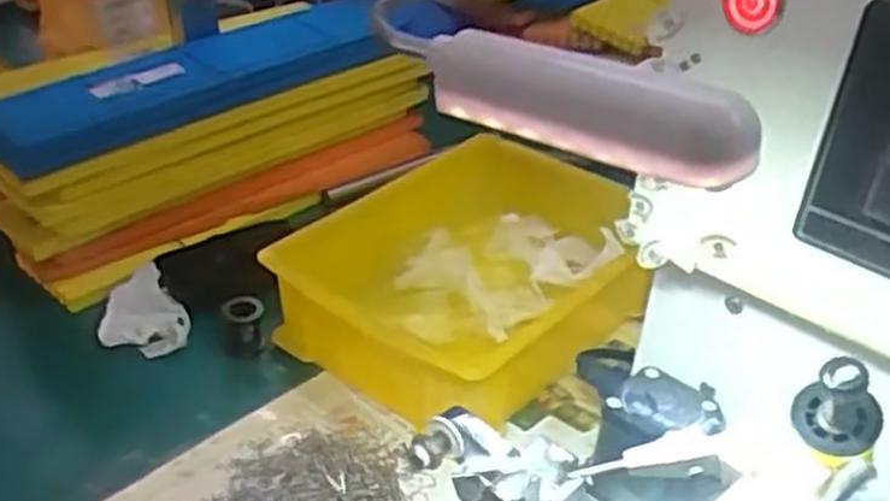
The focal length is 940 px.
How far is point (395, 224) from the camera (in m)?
0.606
